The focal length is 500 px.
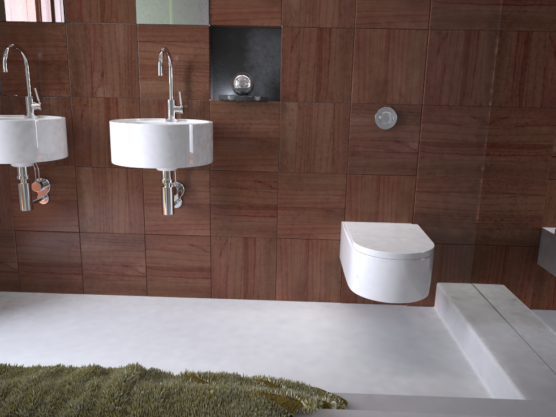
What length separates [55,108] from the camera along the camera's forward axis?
2284 millimetres

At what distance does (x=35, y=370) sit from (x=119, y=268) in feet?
5.08

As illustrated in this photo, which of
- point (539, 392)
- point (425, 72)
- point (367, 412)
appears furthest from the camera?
point (425, 72)

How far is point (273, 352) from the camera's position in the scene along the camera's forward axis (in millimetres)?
1968

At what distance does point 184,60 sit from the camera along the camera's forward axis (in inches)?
87.2

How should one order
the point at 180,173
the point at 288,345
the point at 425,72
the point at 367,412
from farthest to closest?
the point at 180,173 > the point at 425,72 > the point at 288,345 > the point at 367,412

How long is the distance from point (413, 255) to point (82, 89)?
63.2 inches

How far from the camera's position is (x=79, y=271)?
246cm

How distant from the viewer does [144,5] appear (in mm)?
2165

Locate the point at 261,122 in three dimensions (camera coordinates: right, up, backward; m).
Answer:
(-0.08, 0.39, -2.26)

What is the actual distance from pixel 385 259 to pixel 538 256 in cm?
52

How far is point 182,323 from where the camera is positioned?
219 centimetres

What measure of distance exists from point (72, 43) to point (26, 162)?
0.61 meters

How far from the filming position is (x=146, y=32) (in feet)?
7.20

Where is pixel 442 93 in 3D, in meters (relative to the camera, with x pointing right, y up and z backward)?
(0.72, 0.51, -2.19)

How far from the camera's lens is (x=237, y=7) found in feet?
7.08

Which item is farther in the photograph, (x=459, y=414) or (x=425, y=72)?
(x=425, y=72)

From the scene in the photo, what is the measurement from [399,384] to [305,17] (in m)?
1.53

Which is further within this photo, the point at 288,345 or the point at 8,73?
the point at 8,73

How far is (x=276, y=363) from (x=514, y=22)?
63.9 inches

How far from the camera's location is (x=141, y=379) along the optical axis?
35.1 inches

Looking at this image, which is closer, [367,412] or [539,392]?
[367,412]

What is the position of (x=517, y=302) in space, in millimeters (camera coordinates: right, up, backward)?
(904, -355, -1892)
